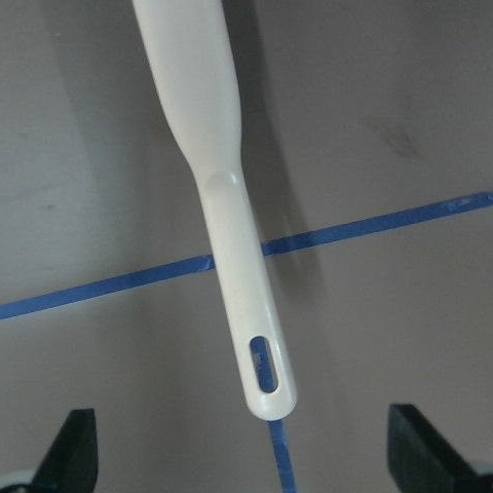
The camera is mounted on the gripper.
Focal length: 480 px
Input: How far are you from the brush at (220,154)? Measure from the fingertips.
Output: 4.7 inches
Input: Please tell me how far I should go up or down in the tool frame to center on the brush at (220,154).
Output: 3.7 inches up
